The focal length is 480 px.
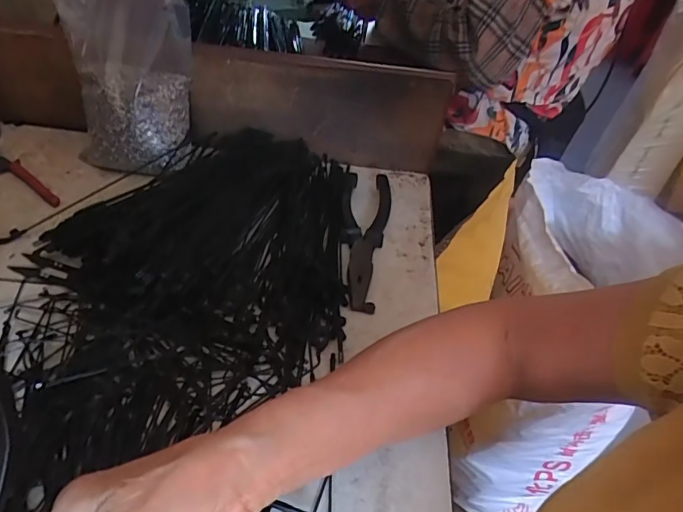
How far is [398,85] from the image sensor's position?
52.1 cm

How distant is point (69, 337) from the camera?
0.364 m

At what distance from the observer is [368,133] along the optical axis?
560mm

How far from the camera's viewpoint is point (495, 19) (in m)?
0.692

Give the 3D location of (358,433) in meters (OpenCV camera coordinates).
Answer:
(0.010, 0.099, 0.267)

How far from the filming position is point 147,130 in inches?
19.83

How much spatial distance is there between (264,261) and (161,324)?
0.114 metres

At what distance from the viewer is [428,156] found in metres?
0.568

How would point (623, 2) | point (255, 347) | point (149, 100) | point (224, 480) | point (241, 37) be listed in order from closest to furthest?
point (224, 480), point (255, 347), point (149, 100), point (623, 2), point (241, 37)

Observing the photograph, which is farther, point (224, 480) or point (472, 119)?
point (472, 119)

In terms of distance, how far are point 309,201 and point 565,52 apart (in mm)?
584

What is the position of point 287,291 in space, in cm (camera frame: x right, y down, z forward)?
(-4.7, 3.1, 41.6)

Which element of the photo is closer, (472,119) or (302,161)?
(302,161)

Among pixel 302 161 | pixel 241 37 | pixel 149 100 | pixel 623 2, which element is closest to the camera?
pixel 149 100

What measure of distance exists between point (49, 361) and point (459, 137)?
572 mm

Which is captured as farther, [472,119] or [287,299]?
[472,119]

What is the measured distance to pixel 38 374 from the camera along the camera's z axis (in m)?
0.339

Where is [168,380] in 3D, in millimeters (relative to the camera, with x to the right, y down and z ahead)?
(-127, 92, 347)

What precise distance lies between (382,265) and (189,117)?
0.288m

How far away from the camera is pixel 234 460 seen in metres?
0.217

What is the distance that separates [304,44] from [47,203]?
0.561m

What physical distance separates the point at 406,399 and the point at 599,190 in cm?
71.8

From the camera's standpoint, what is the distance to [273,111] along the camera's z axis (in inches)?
21.67
